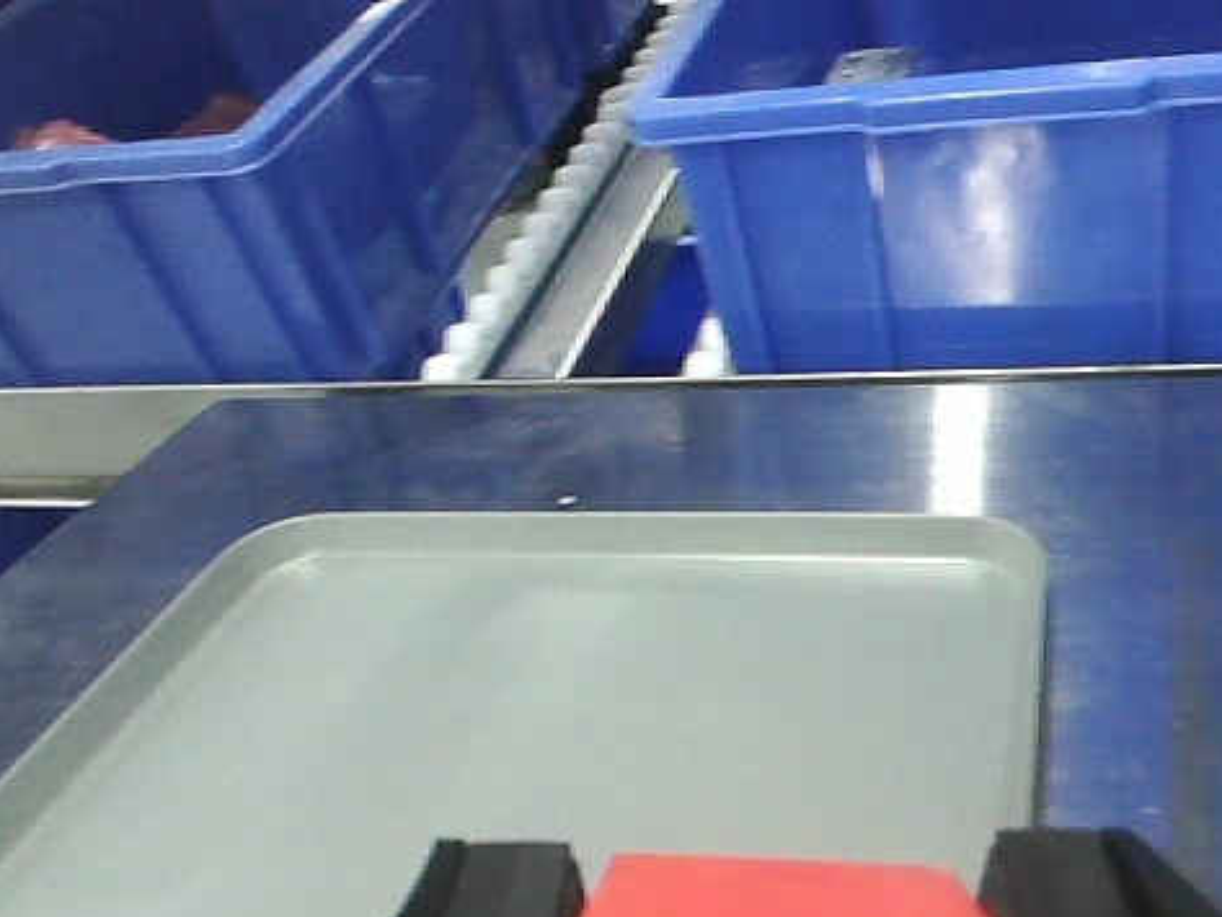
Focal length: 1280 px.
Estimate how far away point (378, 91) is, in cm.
73.1
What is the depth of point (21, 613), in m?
0.59
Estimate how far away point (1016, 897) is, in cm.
9.8
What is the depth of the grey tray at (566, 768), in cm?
44.5
